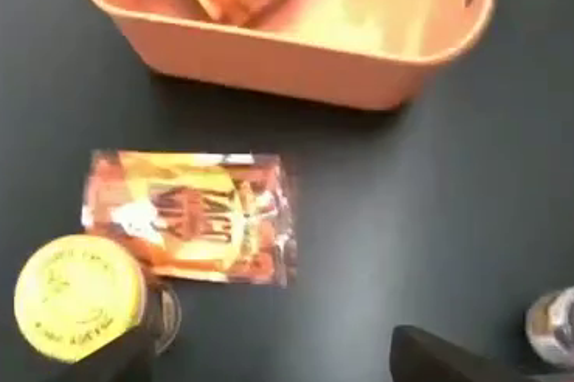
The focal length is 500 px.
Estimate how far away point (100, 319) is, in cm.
16.8
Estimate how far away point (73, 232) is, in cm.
31.4
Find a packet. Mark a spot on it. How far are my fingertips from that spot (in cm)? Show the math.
Where the fingertips would meet: pixel (275, 345), depth ≈ 11.0 cm
Packet: pixel (196, 208), depth ≈ 30.0 cm
Ahead = object depth - fingertip depth = 30.0 - 11.0 = 19.0 cm
Right of the fingertips ≈ -3.0 cm
Down from the fingertips ≈ -4.8 cm
Distance = √(ahead² + right² + down²) = √(19.0² + (-3.0)² + (-4.8)²) = 19.8 cm
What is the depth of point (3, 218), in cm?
31.9
